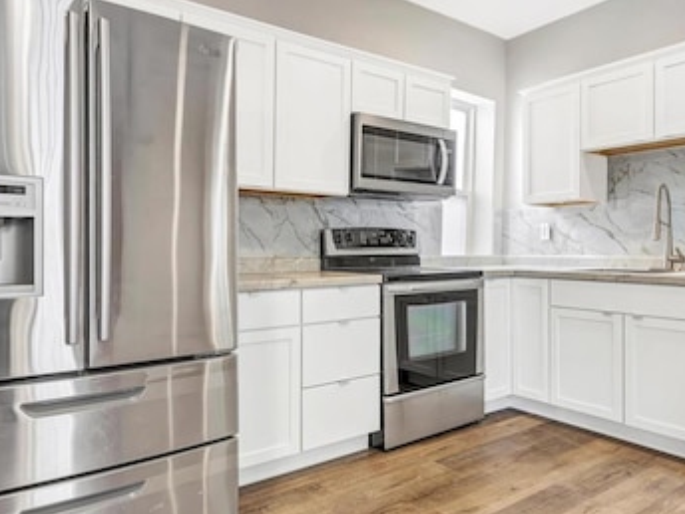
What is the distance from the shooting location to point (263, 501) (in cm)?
246

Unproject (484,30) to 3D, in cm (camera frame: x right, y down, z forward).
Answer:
(105, -165, 427)

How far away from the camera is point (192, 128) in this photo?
1.90 meters

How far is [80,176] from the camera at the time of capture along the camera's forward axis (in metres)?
1.71

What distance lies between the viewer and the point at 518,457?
2830 millimetres

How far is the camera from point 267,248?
3276mm

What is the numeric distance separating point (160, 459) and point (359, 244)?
1950 mm

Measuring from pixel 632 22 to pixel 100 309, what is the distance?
3.50m

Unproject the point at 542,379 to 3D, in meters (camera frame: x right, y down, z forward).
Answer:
(1.21, 0.74, 3.40)

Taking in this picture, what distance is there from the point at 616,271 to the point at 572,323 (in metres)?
0.42

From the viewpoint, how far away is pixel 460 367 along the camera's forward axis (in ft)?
10.7

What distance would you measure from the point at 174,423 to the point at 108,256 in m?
0.56

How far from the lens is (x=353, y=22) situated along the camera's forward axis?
363cm

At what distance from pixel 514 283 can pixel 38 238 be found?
2699 mm

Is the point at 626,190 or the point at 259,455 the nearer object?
the point at 259,455

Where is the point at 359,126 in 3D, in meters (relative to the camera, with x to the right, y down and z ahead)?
(0.10, -0.71, 3.21)

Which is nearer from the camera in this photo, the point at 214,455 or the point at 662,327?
the point at 214,455

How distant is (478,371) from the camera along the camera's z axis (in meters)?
3.37

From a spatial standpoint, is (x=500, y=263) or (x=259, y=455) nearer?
(x=259, y=455)

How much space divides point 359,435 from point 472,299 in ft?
3.37

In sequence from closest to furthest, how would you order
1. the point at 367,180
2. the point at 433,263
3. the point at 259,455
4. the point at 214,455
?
the point at 214,455
the point at 259,455
the point at 367,180
the point at 433,263

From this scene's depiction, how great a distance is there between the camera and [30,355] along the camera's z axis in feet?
5.36

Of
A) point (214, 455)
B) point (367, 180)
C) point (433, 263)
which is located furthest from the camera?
point (433, 263)
